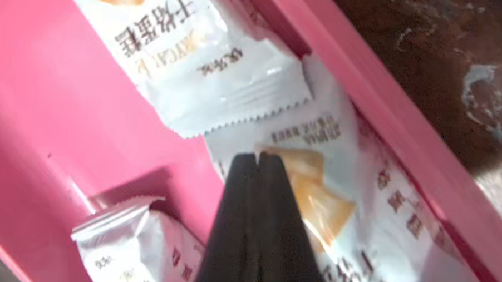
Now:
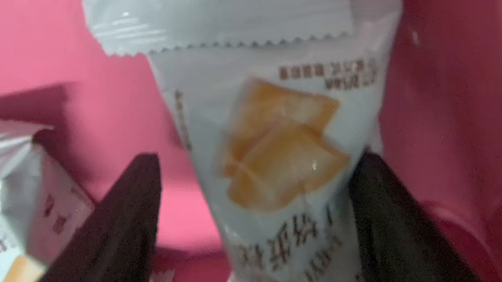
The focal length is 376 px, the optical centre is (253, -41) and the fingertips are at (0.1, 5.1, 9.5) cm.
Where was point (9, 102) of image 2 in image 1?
[139, 182]
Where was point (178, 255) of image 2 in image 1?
out of view
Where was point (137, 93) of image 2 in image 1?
[207, 165]
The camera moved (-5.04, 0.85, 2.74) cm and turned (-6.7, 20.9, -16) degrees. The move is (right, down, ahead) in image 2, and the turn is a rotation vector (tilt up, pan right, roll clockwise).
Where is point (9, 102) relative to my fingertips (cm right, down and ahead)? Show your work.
Match in image 1: (139, 182)
Lens distortion: small
Without the rotation = (139, 182) rotated by (6.7, -20.9, 16) degrees = (-90, 104)
Disparity in x = -90 - 9 = -99 px
Pixels from centre = -90 - 253 = -343 px
Depth = (focal length · move right - pixels from centre · move ahead) / disparity = (376 · (-5.04) - (-343) · 2.74) / (-99) = (-1895.04 - (-939.82)) / (-99) = -955.22 / (-99) = 9.6 cm
Right of the camera ≈ -6.2 cm
Down from the camera ≈ 3.5 cm
Offset = (right, down, depth) - fingertips = (-6.2, 3.5, 9.6) - (0.1, 5.1, 9.5) = (-6.3, -1.6, 0.1) cm
Would closing now pinch that exact spot? no
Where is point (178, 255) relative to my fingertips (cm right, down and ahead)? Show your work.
Match in image 1: out of view, so can't triangulate
Depth by eye ≈ 12.3 cm
Right of the camera ≈ -2.5 cm
Down from the camera ≈ 9.1 cm
Offset = (right, down, depth) - fingertips = (-2.5, 9.1, 12.3) - (0.1, 5.1, 9.5) = (-2.6, 4.0, 2.8) cm
Would closing now pinch that exact spot? no
